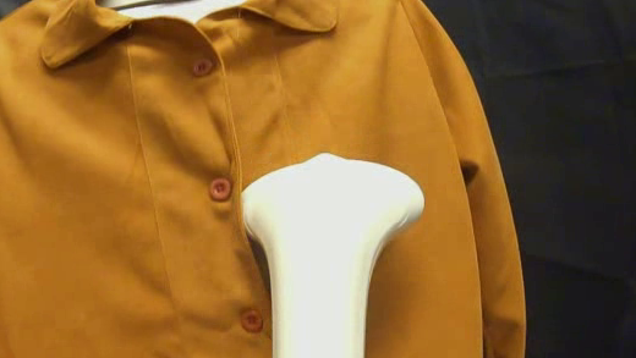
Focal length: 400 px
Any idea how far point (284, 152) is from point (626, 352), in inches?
24 in
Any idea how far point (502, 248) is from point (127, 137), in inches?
13 in
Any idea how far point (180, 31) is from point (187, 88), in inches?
2 in
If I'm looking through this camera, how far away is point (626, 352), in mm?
425 mm
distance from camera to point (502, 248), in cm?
33 cm
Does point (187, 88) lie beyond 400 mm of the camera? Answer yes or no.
no
